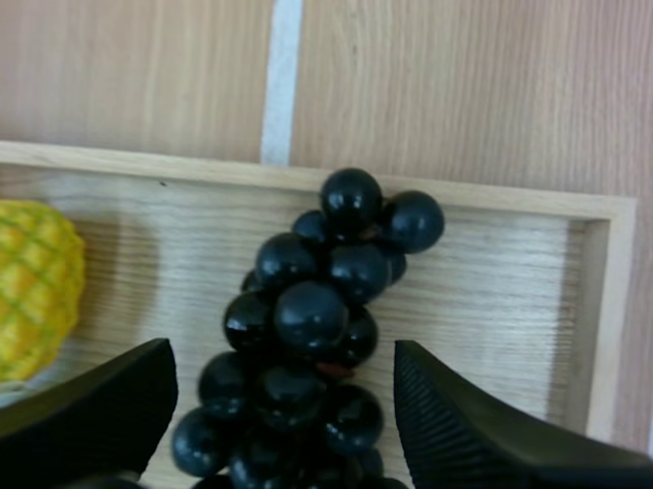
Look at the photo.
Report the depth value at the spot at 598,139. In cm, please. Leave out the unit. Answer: 15.1
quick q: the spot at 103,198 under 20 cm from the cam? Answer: Yes.
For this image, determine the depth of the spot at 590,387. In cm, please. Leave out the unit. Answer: 13.4
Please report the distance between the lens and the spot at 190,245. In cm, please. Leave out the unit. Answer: 16.1
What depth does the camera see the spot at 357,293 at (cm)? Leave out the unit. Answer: 11.7
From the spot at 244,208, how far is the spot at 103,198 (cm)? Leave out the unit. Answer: 6.1
